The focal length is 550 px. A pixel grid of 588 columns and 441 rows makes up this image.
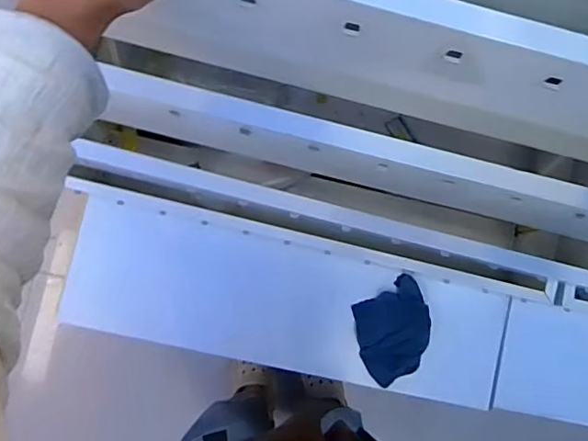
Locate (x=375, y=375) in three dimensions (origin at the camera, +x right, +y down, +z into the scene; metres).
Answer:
(0.163, 0.309, 1.092)

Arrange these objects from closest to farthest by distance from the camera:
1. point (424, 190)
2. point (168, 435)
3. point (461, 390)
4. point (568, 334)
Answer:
point (424, 190) → point (568, 334) → point (461, 390) → point (168, 435)

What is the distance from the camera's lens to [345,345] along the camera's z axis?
1.11 metres

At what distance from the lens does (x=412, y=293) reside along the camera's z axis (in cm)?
110.6

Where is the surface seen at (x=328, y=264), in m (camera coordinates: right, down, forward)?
(0.071, 0.089, 1.127)

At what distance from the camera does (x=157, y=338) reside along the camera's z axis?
1154 mm

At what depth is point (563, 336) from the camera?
3.380 ft

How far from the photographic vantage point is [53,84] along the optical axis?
33.5cm

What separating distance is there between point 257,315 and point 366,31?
2.526 feet

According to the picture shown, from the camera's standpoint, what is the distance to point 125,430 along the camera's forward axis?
1.22 metres

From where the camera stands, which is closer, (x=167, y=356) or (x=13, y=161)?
(x=13, y=161)

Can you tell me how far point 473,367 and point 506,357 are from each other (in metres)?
0.07

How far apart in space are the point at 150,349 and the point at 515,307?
80.7 cm

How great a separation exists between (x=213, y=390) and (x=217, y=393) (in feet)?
0.04

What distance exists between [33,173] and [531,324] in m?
0.99

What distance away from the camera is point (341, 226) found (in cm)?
75.8

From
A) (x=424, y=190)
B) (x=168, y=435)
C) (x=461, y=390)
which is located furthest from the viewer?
(x=168, y=435)

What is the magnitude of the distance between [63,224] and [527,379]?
119.1cm

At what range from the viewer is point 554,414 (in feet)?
3.47

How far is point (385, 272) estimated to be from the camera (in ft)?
3.64

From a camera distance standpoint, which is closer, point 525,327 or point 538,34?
point 538,34

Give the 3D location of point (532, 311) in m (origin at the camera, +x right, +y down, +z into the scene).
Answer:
(0.471, 0.181, 1.065)

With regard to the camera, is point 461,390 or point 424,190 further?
point 461,390
